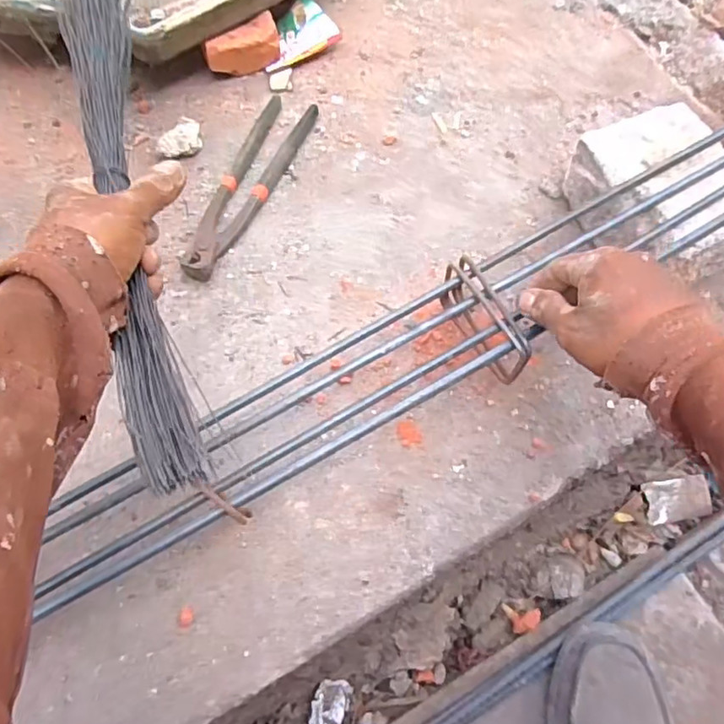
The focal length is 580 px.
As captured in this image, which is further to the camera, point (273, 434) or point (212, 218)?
point (212, 218)

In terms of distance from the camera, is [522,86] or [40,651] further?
[522,86]

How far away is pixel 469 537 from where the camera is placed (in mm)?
437

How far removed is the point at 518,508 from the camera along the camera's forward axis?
1.460ft

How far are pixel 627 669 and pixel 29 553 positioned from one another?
1.552 ft

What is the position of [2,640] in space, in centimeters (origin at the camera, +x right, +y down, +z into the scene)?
(-14.5, 11.2, 23.0)

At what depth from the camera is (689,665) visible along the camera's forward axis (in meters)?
0.54

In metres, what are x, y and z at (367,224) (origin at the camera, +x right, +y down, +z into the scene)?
(0.005, -0.131, 0.549)

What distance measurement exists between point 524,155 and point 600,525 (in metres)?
0.39

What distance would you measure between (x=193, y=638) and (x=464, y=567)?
11.05 inches

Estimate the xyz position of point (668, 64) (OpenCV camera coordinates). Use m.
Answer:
(0.342, -0.332, 0.651)

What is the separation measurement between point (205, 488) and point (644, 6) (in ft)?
2.40

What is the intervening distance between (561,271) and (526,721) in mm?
404

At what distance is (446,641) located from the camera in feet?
1.86

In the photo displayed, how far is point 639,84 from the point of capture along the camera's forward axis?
622 millimetres

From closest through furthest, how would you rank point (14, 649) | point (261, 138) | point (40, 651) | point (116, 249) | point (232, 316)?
1. point (14, 649)
2. point (116, 249)
3. point (40, 651)
4. point (232, 316)
5. point (261, 138)

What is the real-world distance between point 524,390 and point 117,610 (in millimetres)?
354

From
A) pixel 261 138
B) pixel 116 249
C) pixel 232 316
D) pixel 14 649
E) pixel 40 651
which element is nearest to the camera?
pixel 14 649

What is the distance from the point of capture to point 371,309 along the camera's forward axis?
1.671 feet

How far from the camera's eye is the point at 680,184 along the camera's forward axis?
47.2 centimetres

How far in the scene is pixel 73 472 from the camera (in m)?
0.44

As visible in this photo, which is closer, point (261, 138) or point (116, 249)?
point (116, 249)

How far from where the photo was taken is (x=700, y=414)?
30.0 cm
